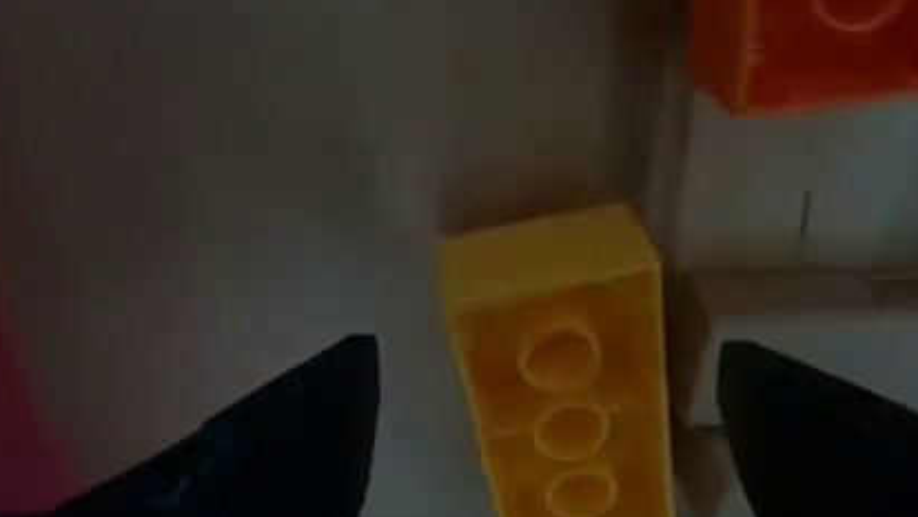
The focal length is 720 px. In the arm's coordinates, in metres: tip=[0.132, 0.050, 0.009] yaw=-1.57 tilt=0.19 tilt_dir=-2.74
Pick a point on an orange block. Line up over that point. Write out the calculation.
Orange block: pixel (553, 302)
Where the gripper would land: (554, 343)
Offset right in the image ≈ -0.001 m
Offset up in the image ≈ 0.006 m
Image right, in the arm's axes = (cos(yaw), sin(yaw)) = (cos(-1.57), sin(-1.57)) = (0.001, -1.000)
Image up, in the arm's axes = (-sin(yaw), cos(yaw)) = (1.000, 0.001)
Move = offset right × image right + offset up × image up = -0.001 × (0.001, -1.000) + 0.006 × (1.000, 0.001) = (0.006, 0.001) m
New position = tip + move = (0.132, 0.050) + (0.006, 0.001) = (0.138, 0.051) m
Length of the move = √(0.006² + 0.001²) = 0.006 m
Lined up already (within 0.02 m)? 0.006 < 0.02, so yes
